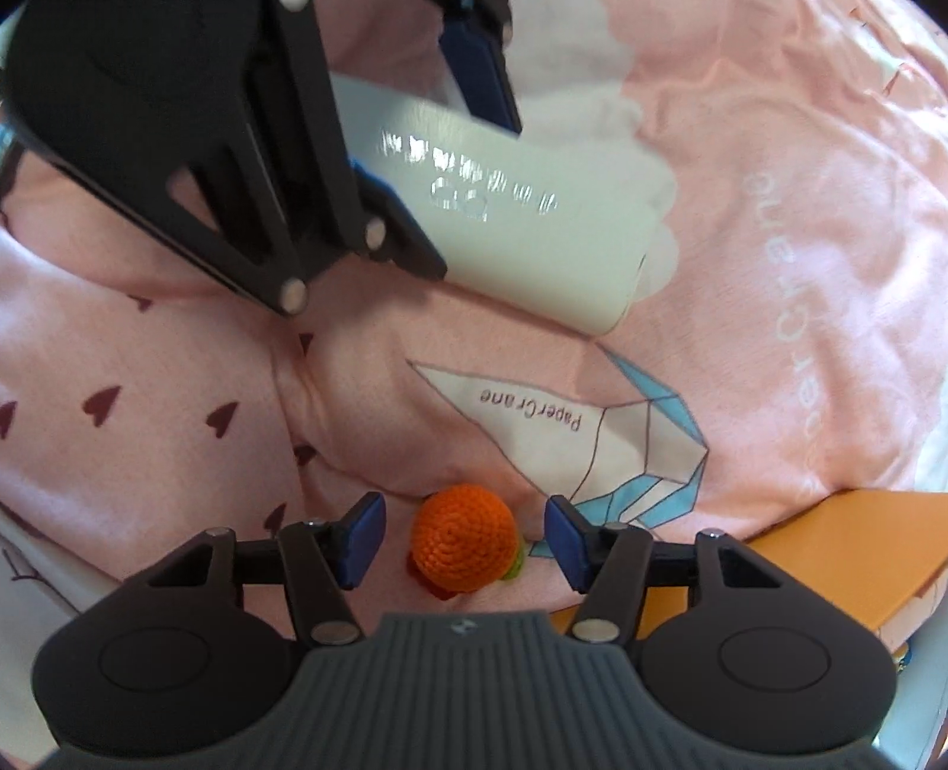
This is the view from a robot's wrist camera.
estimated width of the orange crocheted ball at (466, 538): 4.2 cm.
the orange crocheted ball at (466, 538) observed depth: 15.9 cm.
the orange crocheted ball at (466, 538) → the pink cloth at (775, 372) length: 15.7 cm.
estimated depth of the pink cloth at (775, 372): 17.0 cm.
